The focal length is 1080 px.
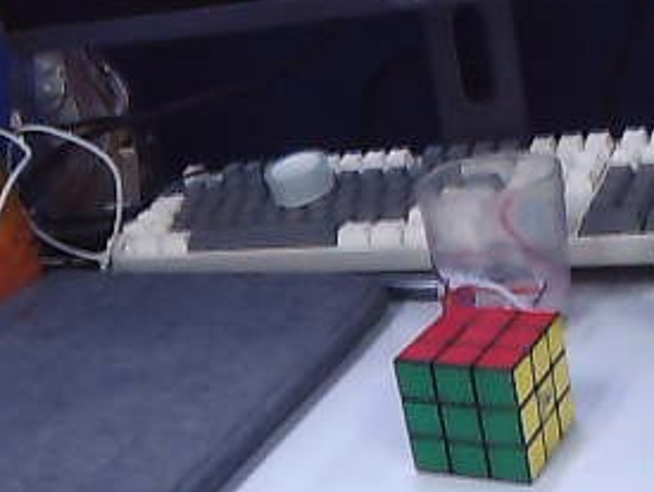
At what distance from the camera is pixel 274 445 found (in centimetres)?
53.0

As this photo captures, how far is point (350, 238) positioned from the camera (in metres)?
0.701

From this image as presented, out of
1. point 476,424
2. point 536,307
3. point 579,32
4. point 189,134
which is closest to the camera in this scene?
point 476,424

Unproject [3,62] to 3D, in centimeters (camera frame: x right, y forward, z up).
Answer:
(-27.7, 98.6, 15.6)

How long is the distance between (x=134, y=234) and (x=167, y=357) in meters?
0.213

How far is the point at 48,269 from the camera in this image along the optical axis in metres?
0.834

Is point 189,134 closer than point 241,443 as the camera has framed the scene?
No

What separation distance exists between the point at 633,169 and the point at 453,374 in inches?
10.85

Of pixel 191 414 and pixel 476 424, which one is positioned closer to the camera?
pixel 476 424

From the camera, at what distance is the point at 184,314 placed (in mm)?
670

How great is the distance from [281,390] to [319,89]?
0.372m

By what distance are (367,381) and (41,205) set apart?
39.0 centimetres

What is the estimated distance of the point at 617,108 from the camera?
75.0 centimetres

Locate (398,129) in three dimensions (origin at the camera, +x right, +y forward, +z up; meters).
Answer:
(0.056, 0.851, 0.090)

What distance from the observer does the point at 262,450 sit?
530 millimetres

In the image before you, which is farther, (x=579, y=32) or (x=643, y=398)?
(x=579, y=32)

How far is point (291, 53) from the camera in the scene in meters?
0.858

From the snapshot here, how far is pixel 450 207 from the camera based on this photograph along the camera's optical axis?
561 millimetres

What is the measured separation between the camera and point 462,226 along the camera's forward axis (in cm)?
56.1

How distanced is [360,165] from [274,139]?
0.450ft

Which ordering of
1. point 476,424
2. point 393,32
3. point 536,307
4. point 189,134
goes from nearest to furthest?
point 476,424
point 536,307
point 393,32
point 189,134

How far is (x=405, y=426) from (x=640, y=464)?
4.76 inches

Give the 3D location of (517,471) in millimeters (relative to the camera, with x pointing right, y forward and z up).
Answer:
(81, 450, -96)
